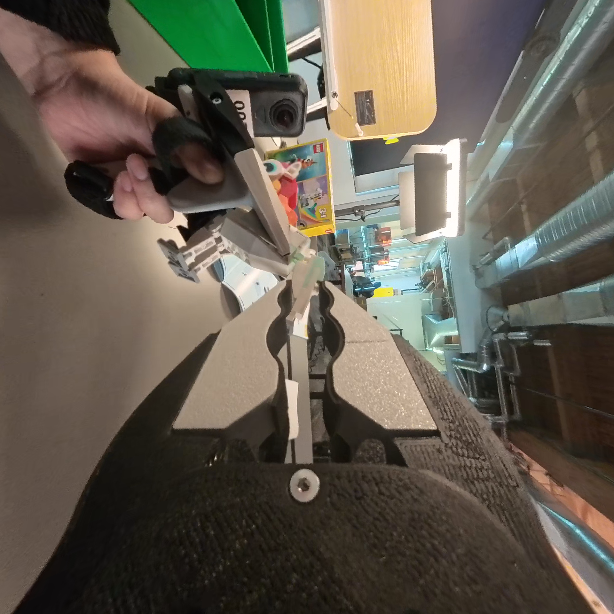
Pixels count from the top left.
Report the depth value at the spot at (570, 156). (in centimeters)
Its depth is about 279.3 centimetres.

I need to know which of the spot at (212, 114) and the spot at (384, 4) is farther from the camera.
That's the spot at (384, 4).

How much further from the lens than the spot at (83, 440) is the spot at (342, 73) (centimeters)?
It's 36.0 centimetres farther away.

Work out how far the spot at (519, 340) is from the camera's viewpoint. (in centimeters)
Its depth is about 368.5 centimetres.

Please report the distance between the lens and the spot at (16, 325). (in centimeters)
15.9 centimetres.

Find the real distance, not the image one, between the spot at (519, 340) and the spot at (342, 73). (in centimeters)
It comes to 442.1 centimetres.

